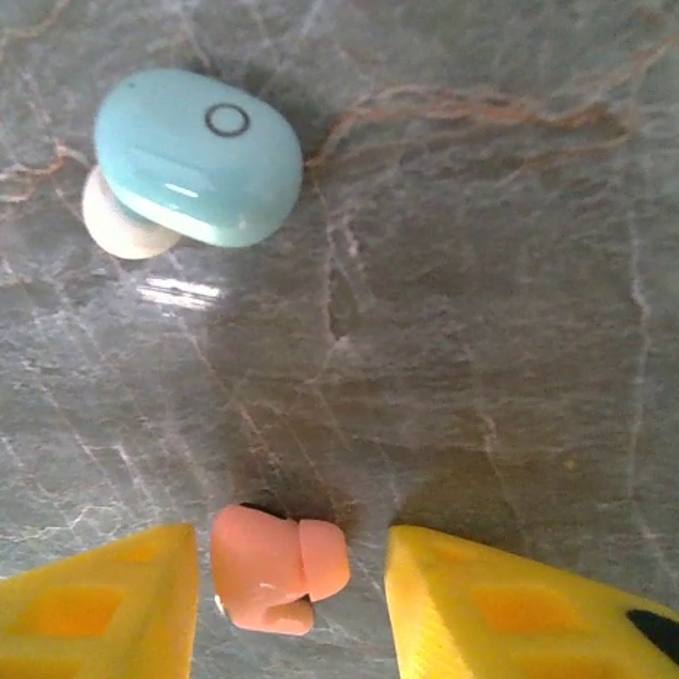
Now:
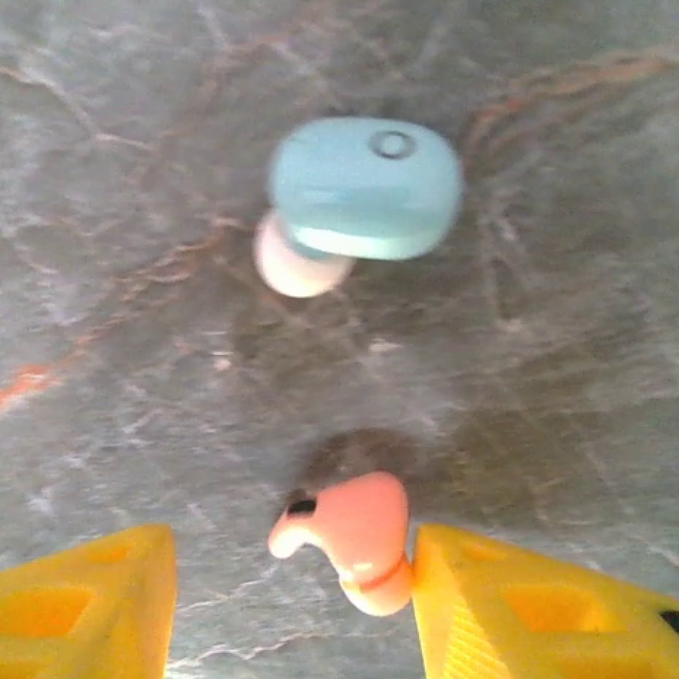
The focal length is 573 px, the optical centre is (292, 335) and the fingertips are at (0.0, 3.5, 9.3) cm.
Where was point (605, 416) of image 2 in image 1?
[411, 453]
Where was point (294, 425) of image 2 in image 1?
[114, 385]
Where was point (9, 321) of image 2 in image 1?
out of view
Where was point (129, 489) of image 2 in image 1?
out of view
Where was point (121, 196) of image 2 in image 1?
out of view
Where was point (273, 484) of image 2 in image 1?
[88, 438]
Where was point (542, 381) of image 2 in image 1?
[359, 405]
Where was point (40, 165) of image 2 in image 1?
out of view
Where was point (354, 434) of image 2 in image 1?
[172, 409]
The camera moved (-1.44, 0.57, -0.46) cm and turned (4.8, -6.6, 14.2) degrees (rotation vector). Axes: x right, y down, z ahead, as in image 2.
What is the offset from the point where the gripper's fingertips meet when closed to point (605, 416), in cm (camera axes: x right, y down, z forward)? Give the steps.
Match in image 1: (411, 453)
Lens distortion: small
Without the rotation = (411, 453) rotated by (-4.8, 6.6, -14.2) degrees = (517, 465)
Parallax in x = 517 − 605 = -88 px
Pixels from centre = 517 − 292 = 225 px
Depth = (focal length × move right − pixels from centre × move ahead) ÷ parallax = (573 × (-1.44) − 225 × (-0.46)) ÷ (-88) = (-825.12 − (-103.5)) ÷ (-88) = -721.62 ÷ (-88) = 8.2 cm
Right of the camera = (x − centre x) × depth ÷ focal length = (605 − 292) × 8.2 ÷ 573 = 4.5 cm
Down from the camera = (y − centre y) × depth ÷ focal length = (416 − 335) × 8.2 ÷ 573 = 1.2 cm
Offset = (right, down, depth) − fingertips = (4.5, 1.2, 8.2) − (0.0, 3.5, 9.3) = (4.5, -2.3, -1.1) cm
Would closing now pinch that exact spot? no
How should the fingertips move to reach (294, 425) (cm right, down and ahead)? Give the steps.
Match in image 1: (114, 385)
Lens distortion: small
Without the rotation = (114, 385) rotated by (-4.8, 6.6, -14.2) degrees = (205, 465)
Parallax in x = 205 − 294 = -89 px
Pixels from centre = 205 − 292 = -87 px
Depth = (focal length × move right − pixels from centre × move ahead) ÷ parallax = (573 × (-1.44) − (-87) × (-0.46)) ÷ (-89) = (-825.12 − 40.02) ÷ (-89) = -865.14 ÷ (-89) = 9.7 cm
Right of the camera = (x − centre x) × depth ÷ focal length = (294 − 292) × 9.7 ÷ 573 = 0.0 cm
Down from the camera = (y − centre y) × depth ÷ focal length = (425 − 335) × 9.7 ÷ 573 = 1.5 cm
Offset = (right, down, depth) − fingertips = (0.0, 1.5, 9.7) − (0.0, 3.5, 9.3) = (0.0, -2.0, 0.4) cm
Would closing now pinch that exact spot? maybe
